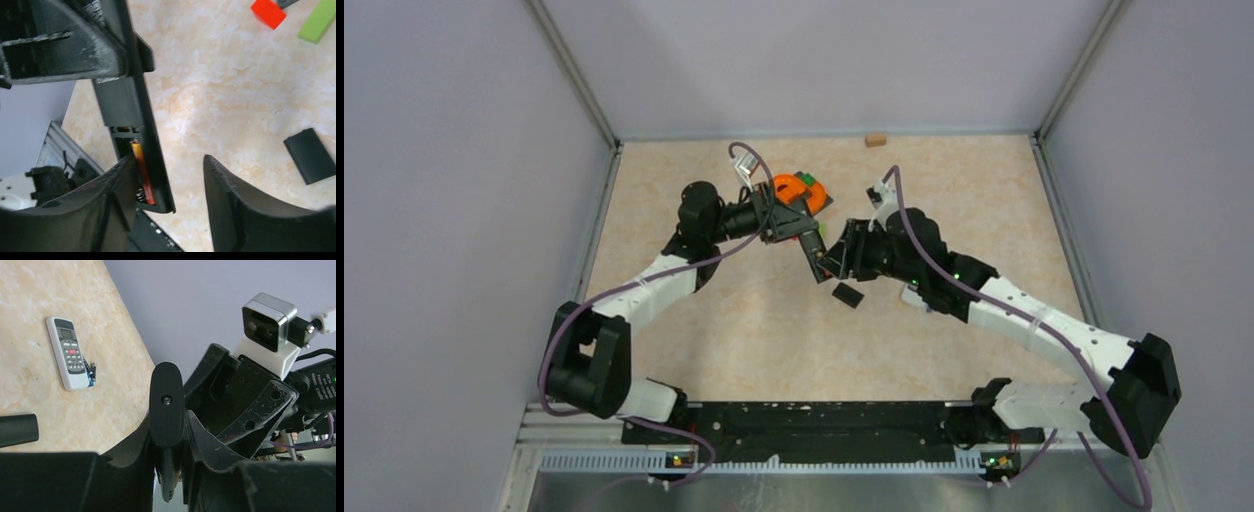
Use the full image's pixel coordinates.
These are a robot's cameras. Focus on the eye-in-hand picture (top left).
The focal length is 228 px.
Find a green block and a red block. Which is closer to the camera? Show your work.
Green block: at (320, 20), depth ≈ 28.2 cm
Red block: at (268, 11), depth ≈ 31.7 cm
Compare the depths: 28.2 < 31.7
Closer to the camera: green block
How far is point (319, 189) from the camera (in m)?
0.275
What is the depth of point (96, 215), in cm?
6.8
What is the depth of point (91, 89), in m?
0.596
